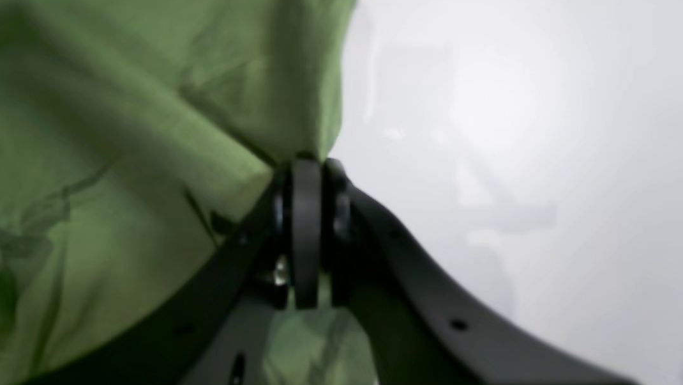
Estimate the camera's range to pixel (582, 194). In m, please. 0.220 m
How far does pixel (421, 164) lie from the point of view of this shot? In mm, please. 203 mm
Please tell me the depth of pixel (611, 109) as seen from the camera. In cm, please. 22.0 cm
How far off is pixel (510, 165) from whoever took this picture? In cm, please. 21.1 cm
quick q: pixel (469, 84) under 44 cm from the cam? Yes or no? Yes
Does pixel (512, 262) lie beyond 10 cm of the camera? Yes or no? Yes
